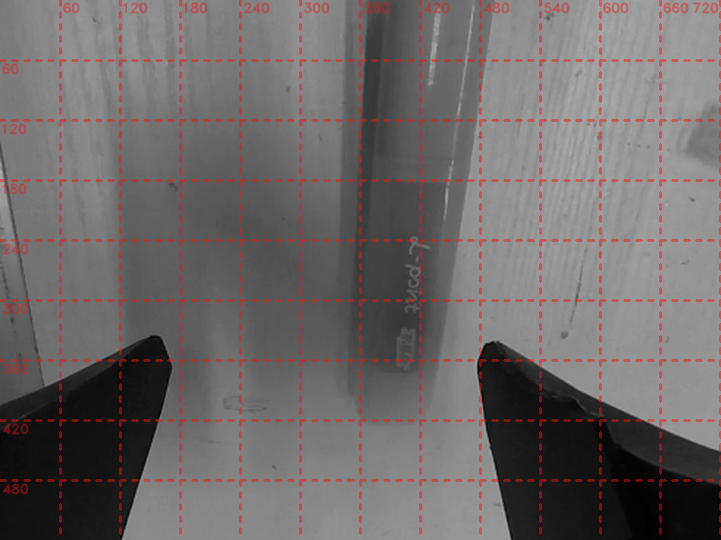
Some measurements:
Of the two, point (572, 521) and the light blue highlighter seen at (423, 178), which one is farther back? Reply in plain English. The light blue highlighter seen at (423, 178) is farther.
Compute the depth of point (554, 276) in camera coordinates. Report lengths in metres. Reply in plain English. Estimated at 0.169 m.
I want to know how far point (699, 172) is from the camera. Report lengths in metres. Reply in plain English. 0.163 m or so.
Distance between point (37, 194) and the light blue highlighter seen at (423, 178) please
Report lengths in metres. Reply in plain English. It comes to 0.097 m.
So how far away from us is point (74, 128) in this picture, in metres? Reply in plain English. Estimated at 0.138 m.
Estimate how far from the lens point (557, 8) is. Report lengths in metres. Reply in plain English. Around 0.143 m.
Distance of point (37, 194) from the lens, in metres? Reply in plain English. That's 0.142 m.
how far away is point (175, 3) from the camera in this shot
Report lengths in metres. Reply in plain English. Estimated at 0.132 m.
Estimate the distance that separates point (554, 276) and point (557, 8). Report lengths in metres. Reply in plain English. I get 0.071 m.
